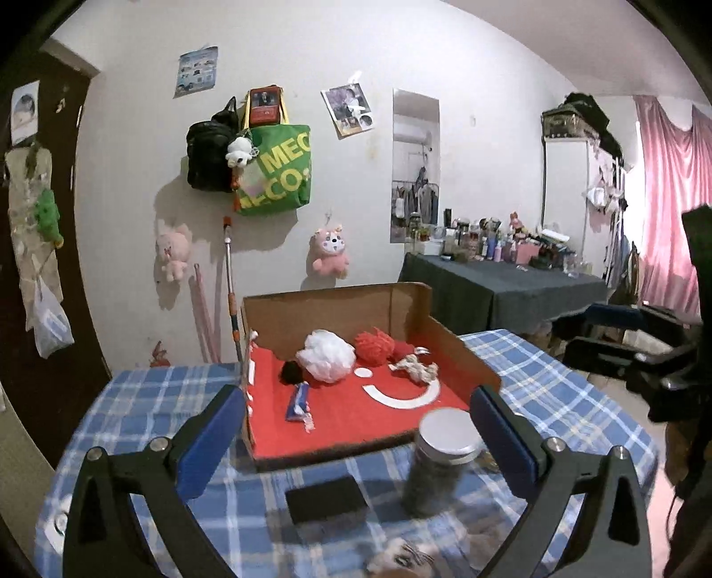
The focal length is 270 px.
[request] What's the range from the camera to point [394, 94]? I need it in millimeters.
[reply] about 1103 millimeters
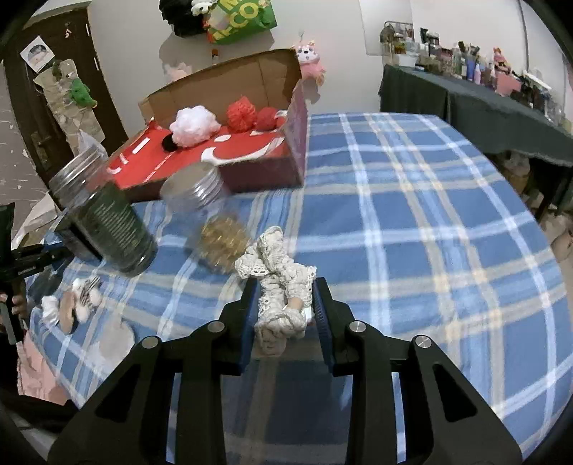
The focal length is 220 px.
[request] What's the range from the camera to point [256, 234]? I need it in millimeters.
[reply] about 189 millimeters
